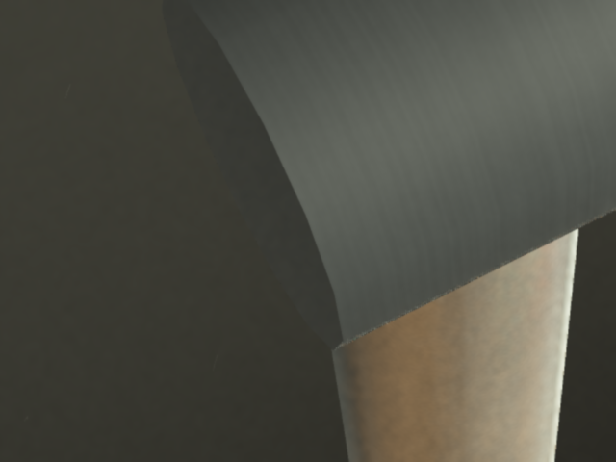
the point at (562,305) farther than the point at (311,119) by: 7.9 centimeters
the point at (536,248) z-depth: 28.6 centimeters
the point at (384,226) to the point at (341,46) dist: 2.6 centimeters
the point at (311,119) → the point at (304,32) length: 1.3 centimeters
the point at (540,209) ↔ the point at (562,305) distance: 6.6 centimeters
